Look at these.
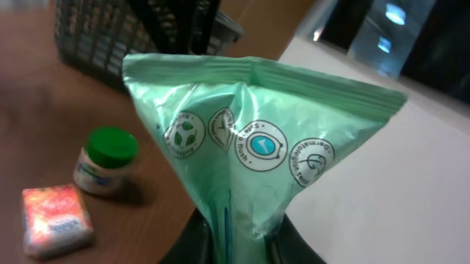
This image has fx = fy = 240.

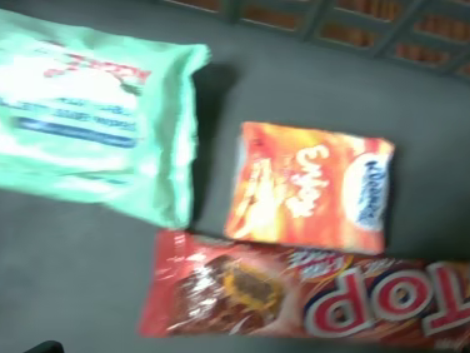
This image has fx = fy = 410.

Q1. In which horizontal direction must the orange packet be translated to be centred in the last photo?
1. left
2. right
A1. 1

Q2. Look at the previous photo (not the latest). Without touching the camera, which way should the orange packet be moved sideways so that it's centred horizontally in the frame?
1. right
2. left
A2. 1

